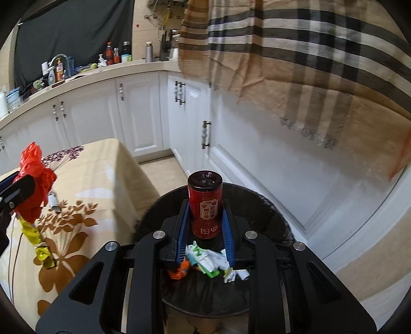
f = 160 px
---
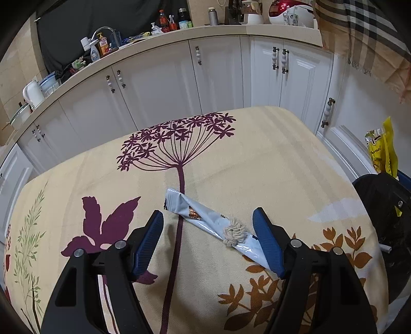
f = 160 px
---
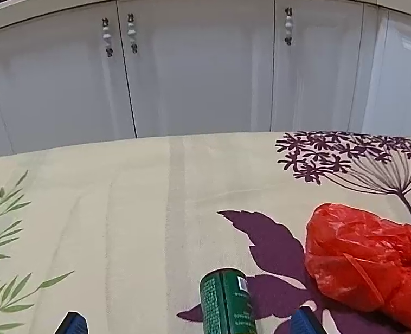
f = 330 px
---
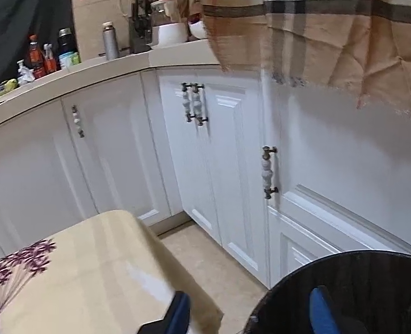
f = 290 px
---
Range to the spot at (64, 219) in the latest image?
99.3 cm
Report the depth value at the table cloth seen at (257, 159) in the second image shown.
15.7 cm
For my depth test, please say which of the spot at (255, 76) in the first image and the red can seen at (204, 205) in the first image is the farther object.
the spot at (255, 76) in the first image
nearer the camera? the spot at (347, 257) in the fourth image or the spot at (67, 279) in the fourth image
the spot at (67, 279) in the fourth image
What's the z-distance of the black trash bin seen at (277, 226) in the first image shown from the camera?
26.8 cm
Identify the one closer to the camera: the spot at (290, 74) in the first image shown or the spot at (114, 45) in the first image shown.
the spot at (290, 74) in the first image shown
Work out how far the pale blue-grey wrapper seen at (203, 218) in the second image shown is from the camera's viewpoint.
11.5 cm
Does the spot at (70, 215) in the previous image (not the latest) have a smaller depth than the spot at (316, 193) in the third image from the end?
no
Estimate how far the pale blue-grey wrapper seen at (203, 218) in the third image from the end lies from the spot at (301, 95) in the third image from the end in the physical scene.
64.7 cm
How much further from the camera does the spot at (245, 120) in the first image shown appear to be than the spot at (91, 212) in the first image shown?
22.7 cm
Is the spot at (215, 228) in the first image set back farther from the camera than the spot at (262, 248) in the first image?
yes
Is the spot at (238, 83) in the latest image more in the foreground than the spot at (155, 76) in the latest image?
yes
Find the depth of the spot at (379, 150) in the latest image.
34.4 cm
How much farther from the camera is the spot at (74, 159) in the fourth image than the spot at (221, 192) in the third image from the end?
81.4 cm
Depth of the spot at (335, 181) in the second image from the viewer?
12.3 cm
